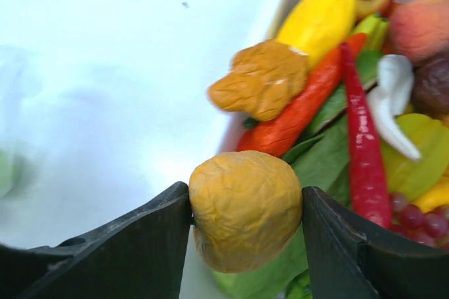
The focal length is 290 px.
i wonder if the round yellow fruit at [244, 186] is wider than 120 millimeters
=> No
Range to the round yellow fruit at [244, 186]? Give it in millimeters. A rough figure will do.
=> 117
depth of the long red chili at [368, 182]
Give it in millimeters. A rough figure will do.
=> 231
